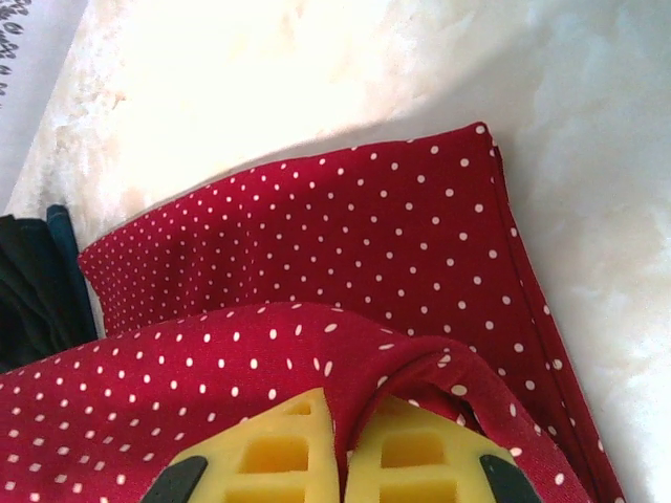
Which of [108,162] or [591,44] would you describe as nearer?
[591,44]

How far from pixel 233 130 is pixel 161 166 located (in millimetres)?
93

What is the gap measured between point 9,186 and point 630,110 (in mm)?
741

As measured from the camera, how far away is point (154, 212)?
29.8 cm

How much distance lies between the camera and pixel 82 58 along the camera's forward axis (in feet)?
1.321

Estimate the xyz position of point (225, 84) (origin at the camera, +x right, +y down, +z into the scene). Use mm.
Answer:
(-70, -109, 260)

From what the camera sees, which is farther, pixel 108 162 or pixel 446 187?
pixel 108 162

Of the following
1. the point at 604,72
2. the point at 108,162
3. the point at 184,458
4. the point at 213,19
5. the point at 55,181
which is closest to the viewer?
the point at 184,458

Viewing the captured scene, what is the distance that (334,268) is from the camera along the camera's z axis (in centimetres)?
19.9

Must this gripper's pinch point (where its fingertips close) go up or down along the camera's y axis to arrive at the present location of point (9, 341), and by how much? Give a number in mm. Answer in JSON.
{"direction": "down", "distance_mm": 50}

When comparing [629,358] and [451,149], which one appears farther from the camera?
[451,149]

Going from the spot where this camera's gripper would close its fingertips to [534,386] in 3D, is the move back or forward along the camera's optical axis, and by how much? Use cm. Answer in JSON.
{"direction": "forward", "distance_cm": 5.0}

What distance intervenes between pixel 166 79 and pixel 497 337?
0.292m

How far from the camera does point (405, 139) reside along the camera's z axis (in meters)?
0.182

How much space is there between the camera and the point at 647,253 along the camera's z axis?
0.424 feet

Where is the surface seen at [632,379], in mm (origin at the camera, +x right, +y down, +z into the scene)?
(98, 41, 134)

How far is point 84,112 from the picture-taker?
1.341ft

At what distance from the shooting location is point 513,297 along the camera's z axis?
0.149 m

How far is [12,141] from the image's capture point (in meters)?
0.527

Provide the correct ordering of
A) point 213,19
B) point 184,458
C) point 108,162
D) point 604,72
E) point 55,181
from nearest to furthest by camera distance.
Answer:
point 184,458 < point 604,72 < point 213,19 < point 108,162 < point 55,181

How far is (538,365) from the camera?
143 mm

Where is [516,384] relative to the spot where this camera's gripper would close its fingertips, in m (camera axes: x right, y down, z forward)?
(0.064, 0.010, 0.053)

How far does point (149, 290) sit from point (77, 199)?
0.205 metres

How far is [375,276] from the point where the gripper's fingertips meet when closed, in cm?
9.7

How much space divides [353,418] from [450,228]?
105mm

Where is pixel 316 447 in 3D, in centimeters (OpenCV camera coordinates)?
(-0.3, 3.1, 6.7)

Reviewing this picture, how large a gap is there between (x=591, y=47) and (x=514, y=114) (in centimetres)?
3.0
